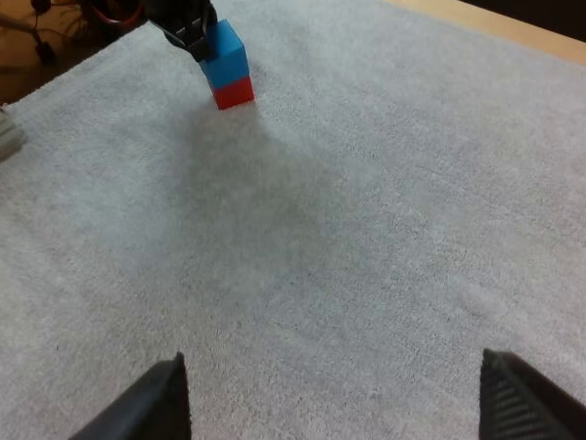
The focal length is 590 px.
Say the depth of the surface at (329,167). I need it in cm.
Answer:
54.6 cm
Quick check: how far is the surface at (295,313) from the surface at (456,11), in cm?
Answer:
41.7 cm
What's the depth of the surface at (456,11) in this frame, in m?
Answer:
0.672 m
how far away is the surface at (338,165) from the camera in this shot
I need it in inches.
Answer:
21.5 in
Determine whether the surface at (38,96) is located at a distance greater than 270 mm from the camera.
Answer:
Yes
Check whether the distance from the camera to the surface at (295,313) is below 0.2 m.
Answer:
No
